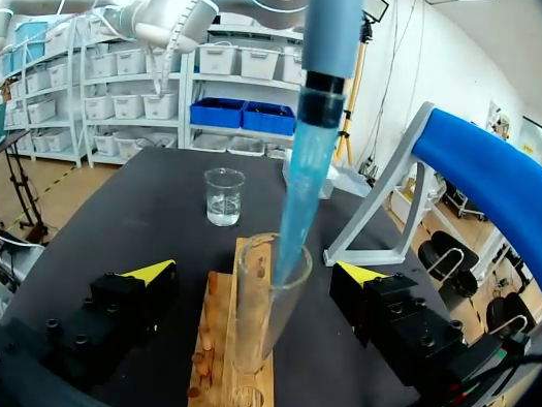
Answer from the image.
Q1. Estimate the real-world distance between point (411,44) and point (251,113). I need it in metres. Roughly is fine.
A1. 2.2

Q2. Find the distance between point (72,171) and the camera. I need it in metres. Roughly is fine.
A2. 1.6

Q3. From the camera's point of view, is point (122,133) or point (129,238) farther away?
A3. point (122,133)

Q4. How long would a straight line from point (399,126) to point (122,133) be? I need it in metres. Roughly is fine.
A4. 3.2

